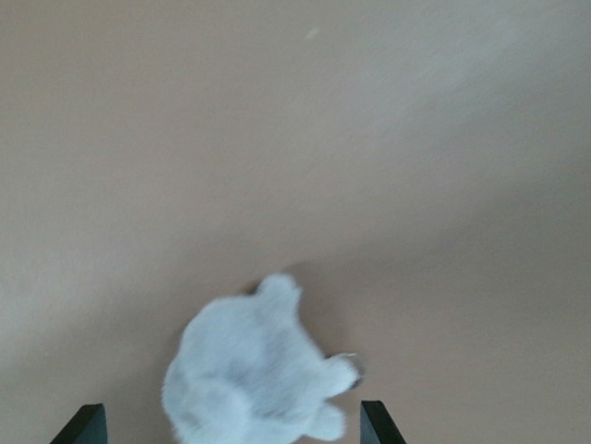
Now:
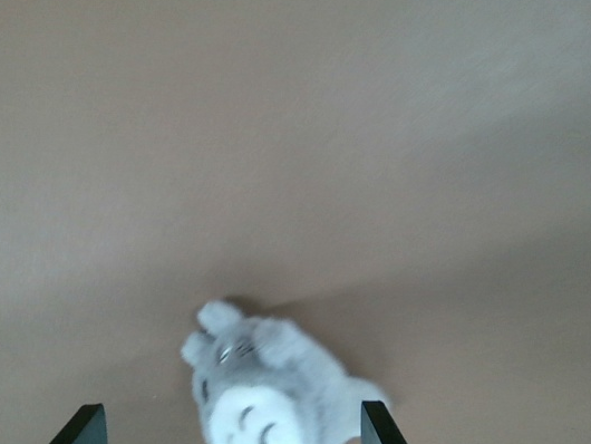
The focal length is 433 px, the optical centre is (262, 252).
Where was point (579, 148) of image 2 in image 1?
[536, 134]
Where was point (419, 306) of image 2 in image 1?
[423, 304]
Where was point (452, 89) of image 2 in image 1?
[411, 103]
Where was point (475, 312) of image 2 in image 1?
[476, 300]
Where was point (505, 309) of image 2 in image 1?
[503, 292]
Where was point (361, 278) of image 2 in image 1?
[365, 289]
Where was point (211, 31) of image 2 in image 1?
[184, 92]
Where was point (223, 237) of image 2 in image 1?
[230, 275]
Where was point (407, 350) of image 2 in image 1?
[421, 348]
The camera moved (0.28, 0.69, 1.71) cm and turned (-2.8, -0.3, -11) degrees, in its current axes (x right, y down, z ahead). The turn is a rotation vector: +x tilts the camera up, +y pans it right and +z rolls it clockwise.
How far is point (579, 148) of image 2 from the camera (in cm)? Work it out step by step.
Match in image 1: (536, 134)
Lens distortion: small
Corrected for the turn = (536, 134) rotated by (2.8, 0.3, 11) degrees = (562, 167)
Disparity in y = 167 - 148 = 19 px
Pixels from centre = 167 - 252 = -85 px
Depth = (focal length · move down - pixels from centre · move ahead) / disparity = (433 · 0.69 - (-85) · 1.71) / 19 = (298.77 - (-145.35)) / 19 = 444.12 / 19 = 23.4 cm
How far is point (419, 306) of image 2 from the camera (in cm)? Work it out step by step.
Match in image 1: (423, 304)
Lens distortion: small
Corrected for the turn = (423, 304) rotated by (2.8, 0.3, 11) degrees = (414, 313)
Disparity in y = 313 - 306 = 7 px, too small to triangulate
Depth ≈ 25.3 cm
